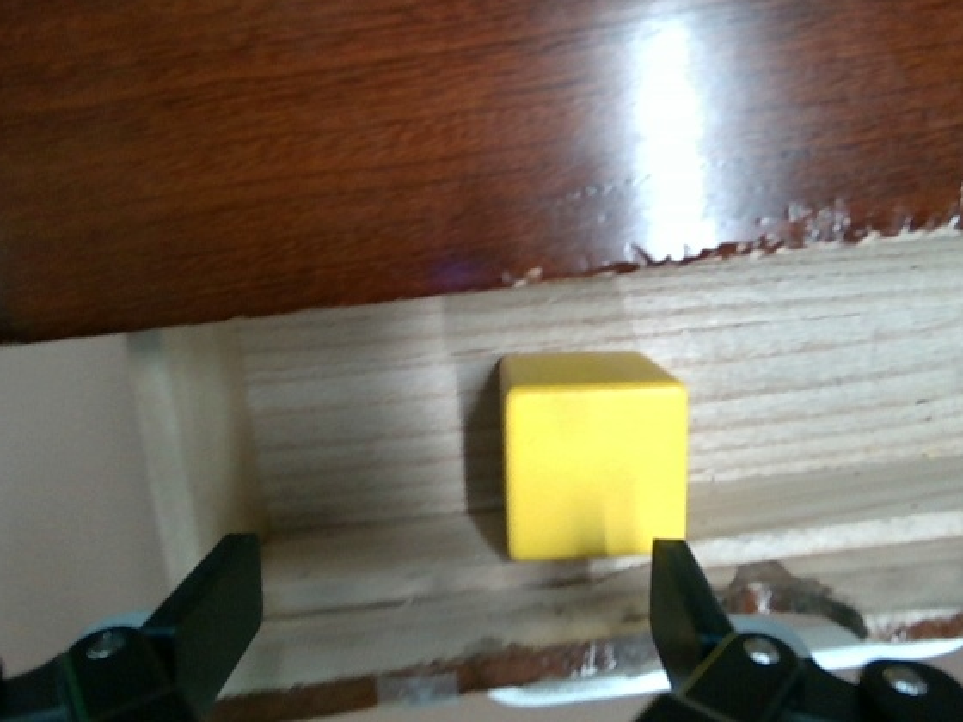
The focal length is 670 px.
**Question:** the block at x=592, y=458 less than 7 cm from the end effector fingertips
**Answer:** yep

